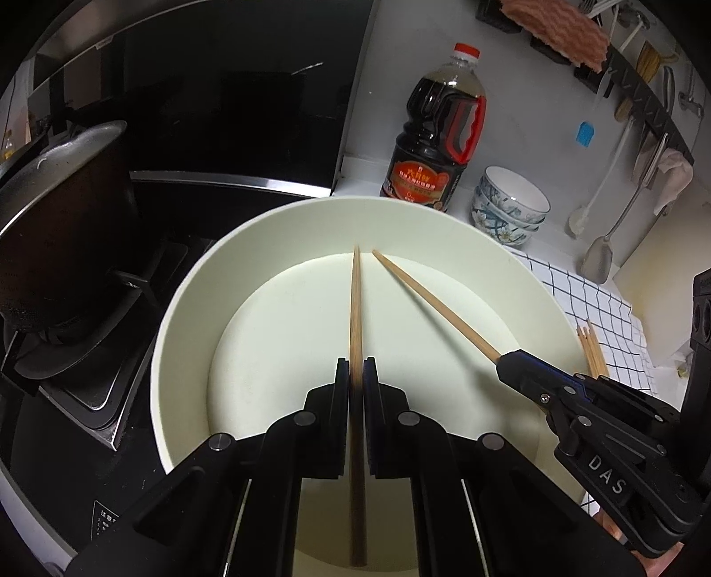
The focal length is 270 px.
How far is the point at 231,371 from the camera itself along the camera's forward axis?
6.29 inches

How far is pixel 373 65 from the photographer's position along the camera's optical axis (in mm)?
285

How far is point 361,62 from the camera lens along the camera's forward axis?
246 millimetres

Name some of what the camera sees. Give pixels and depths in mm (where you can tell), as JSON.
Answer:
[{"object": "pot", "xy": [61, 231]}, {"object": "white bowl", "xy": [187, 320], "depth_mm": 130}]

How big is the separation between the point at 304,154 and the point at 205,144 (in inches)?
6.23

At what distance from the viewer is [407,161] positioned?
303 mm

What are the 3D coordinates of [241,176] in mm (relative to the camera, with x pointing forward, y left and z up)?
(353, 171, 179)

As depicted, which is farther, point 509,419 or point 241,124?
point 241,124

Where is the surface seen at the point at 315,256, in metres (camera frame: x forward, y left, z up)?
(0.236, 0.036, 0.035)

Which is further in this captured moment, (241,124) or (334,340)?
(241,124)

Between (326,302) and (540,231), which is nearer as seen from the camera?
(326,302)

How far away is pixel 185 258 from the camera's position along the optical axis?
0.237 m

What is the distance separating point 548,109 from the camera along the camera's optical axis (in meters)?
0.274

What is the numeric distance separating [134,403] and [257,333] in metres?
0.119

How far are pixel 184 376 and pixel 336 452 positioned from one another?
0.100 m

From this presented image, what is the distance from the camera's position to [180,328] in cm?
12.3

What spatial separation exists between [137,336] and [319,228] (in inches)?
7.03

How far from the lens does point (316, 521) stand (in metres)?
0.112
